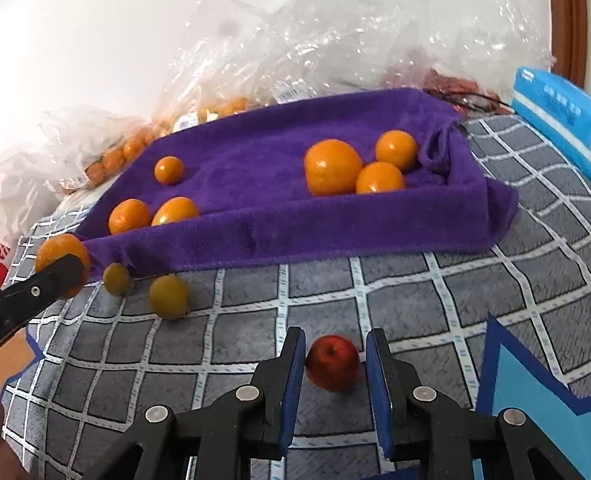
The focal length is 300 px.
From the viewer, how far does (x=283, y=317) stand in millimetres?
152

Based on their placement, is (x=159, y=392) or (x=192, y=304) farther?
(x=192, y=304)

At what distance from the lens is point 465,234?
0.471 ft

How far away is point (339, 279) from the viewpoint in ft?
0.530

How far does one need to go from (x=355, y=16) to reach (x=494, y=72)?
8.31 inches

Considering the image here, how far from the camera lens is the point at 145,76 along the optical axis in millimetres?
429

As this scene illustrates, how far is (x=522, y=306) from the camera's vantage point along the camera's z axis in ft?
0.365

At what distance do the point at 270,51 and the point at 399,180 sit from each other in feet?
0.979

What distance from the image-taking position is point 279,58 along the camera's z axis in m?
0.338

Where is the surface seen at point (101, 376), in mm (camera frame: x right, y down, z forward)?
(-126, 82, 146)

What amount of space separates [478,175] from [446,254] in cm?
5.1

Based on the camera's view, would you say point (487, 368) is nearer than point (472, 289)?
Yes

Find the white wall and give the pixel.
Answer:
(85,27)

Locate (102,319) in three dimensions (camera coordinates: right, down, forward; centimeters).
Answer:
(-14.5, 5.5, 18.4)

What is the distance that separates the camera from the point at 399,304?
137 millimetres

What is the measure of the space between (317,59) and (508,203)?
26.5 cm

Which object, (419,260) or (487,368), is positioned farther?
(419,260)

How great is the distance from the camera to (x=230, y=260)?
183 mm
